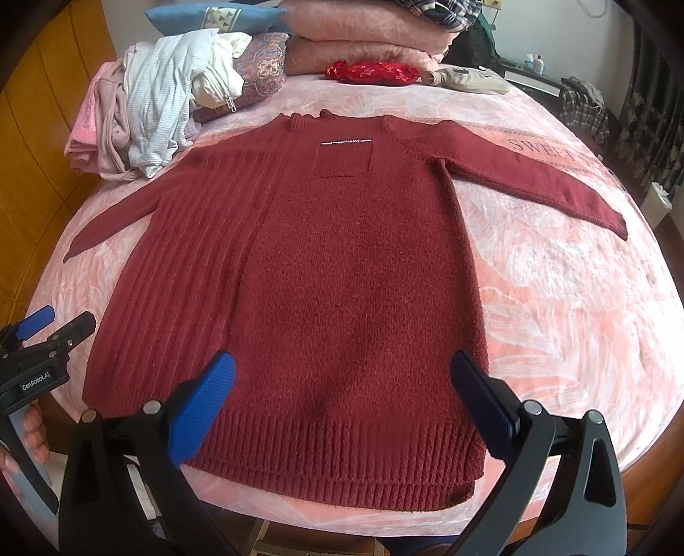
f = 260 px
How far are the surface at (408, 400) and the pink bedspread near (556, 274) from each other, in centimeters? Format: JSON
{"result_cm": 22.6}

What's the depth of the pink bedspread near (556, 274) in this frame, in centimeters? Format: JSON
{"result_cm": 23.3}

Quick one: depth of the red sweater near (325, 265), in centimeters? Format: JSON
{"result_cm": 27.0}

What's the 3D distance the surface at (470, 283) to the red sweater near (325, 265), in centimeters? Format: JSON
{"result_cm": 14.6}

distance from camera to the surface at (408, 400), in centimeters? Format: JSON
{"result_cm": 19.1}

